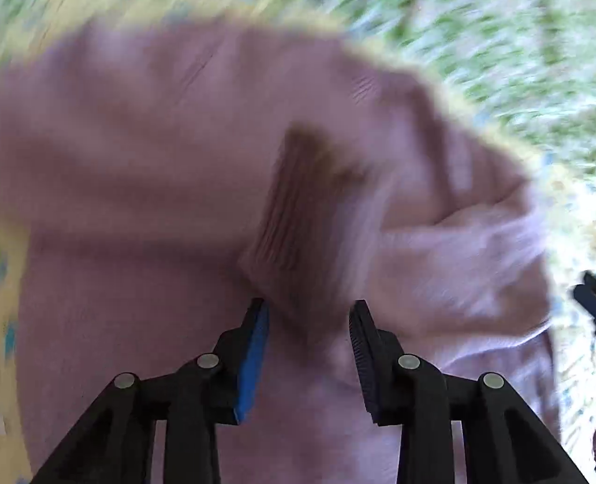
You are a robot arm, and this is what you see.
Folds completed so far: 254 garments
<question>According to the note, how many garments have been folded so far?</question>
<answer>254 garments</answer>
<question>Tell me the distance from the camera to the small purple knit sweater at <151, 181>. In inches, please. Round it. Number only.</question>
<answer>6</answer>
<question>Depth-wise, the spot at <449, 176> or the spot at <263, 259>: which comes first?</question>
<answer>spot at <263, 259></answer>
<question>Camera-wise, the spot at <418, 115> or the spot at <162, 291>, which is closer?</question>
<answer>spot at <162, 291></answer>
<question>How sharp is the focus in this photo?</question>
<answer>Soft and somewhat blurry</answer>
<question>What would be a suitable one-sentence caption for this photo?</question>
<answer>A black robot gripper reaches toward the ribbed cuff of a mauve garment.</answer>
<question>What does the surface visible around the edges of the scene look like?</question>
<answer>It is a pale yellowish patterned surface with bluish specks, and a green-and-white patterned area at the top right.</answer>
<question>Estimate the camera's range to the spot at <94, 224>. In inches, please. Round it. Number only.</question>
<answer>5</answer>
